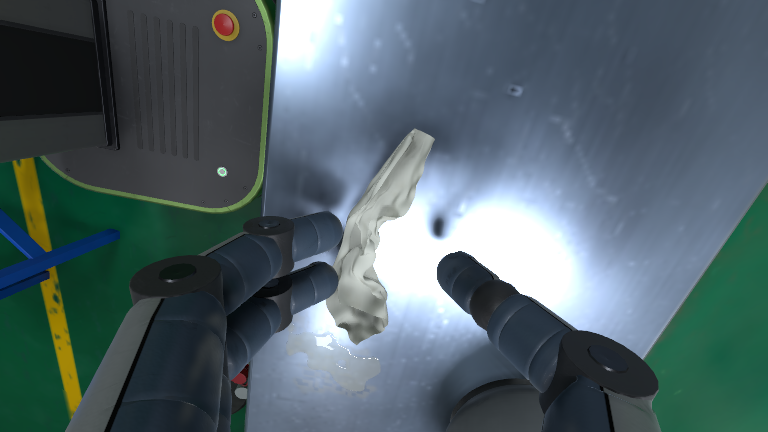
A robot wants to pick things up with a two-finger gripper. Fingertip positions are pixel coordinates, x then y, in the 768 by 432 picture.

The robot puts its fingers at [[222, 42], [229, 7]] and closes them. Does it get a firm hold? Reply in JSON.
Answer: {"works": true}

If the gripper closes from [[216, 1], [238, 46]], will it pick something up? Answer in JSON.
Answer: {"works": true}

